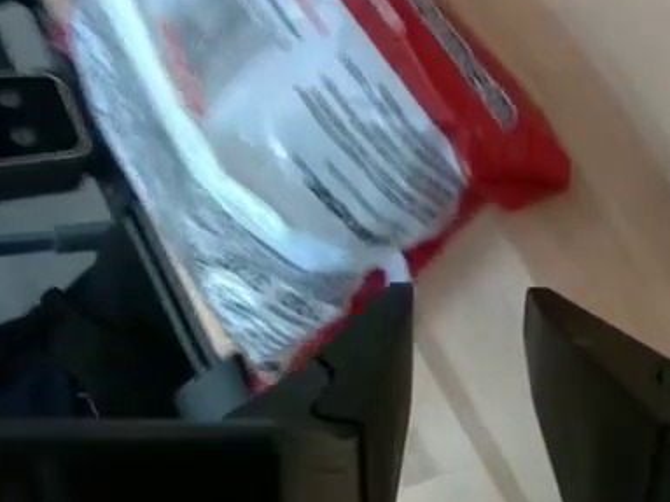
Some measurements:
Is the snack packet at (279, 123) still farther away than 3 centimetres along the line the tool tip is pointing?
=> No
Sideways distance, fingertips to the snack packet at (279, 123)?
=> I'd say 1.5 inches left.
